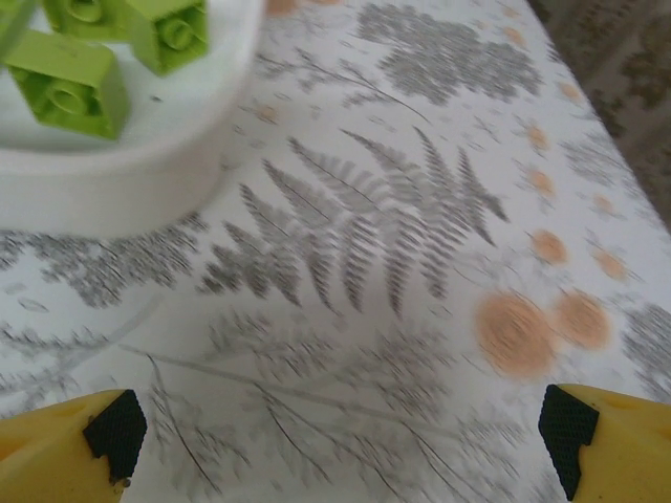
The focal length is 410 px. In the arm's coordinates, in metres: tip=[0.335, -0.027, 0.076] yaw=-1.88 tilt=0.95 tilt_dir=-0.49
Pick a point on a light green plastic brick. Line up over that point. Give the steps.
Light green plastic brick: pixel (68, 79)
Going straight down, the gripper lands at: (302, 430)
Error right in the picture: about -0.094 m
Error up in the picture: about 0.115 m
Picture right, in the arm's axes = (cos(yaw), sin(yaw)) = (cos(-1.88), sin(-1.88)) = (-0.304, -0.953)
Picture up, in the arm's axes = (-sin(yaw), cos(yaw)) = (0.953, -0.304)
Move = error right * picture right + error up * picture up = -0.094 * (-0.304, -0.953) + 0.115 * (0.953, -0.304) = (0.138, 0.055) m
New position = tip + move = (0.335, -0.027) + (0.138, 0.055) = (0.473, 0.028) m
Length of the move = sqrt(0.138^2 + 0.055^2) = 0.149 m
Lined up already (within 0.02 m)? 0.149 >= 0.02, so no
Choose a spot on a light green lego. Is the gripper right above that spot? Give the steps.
Light green lego: pixel (89, 20)
Going straight down, the gripper lands at: (302, 430)
Error right in the picture: about -0.105 m
Error up in the picture: about 0.170 m
Picture right, in the arm's axes = (cos(yaw), sin(yaw)) = (cos(-1.88), sin(-1.88)) = (-0.304, -0.953)
Picture up, in the arm's axes = (-sin(yaw), cos(yaw)) = (0.953, -0.304)
Move = error right * picture right + error up * picture up = -0.105 * (-0.304, -0.953) + 0.170 * (0.953, -0.304) = (0.194, 0.048) m
New position = tip + move = (0.335, -0.027) + (0.194, 0.048) = (0.529, 0.021) m
Length of the move = sqrt(0.194^2 + 0.048^2) = 0.200 m
Lined up (within 0.02 m)? 0.200 >= 0.02, so no
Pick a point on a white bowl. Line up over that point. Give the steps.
White bowl: pixel (68, 182)
Going straight down, the gripper lands at: (302, 430)
Error right in the picture: about -0.074 m
Error up in the picture: about 0.058 m
Picture right, in the arm's axes = (cos(yaw), sin(yaw)) = (cos(-1.88), sin(-1.88)) = (-0.304, -0.953)
Picture up, in the arm's axes = (-sin(yaw), cos(yaw)) = (0.953, -0.304)
Move = error right * picture right + error up * picture up = -0.074 * (-0.304, -0.953) + 0.058 * (0.953, -0.304) = (0.078, 0.053) m
New position = tip + move = (0.335, -0.027) + (0.078, 0.053) = (0.413, 0.026) m
Length of the move = sqrt(0.078^2 + 0.053^2) = 0.094 m
Lined up already (within 0.02 m)? 0.094 >= 0.02, so no
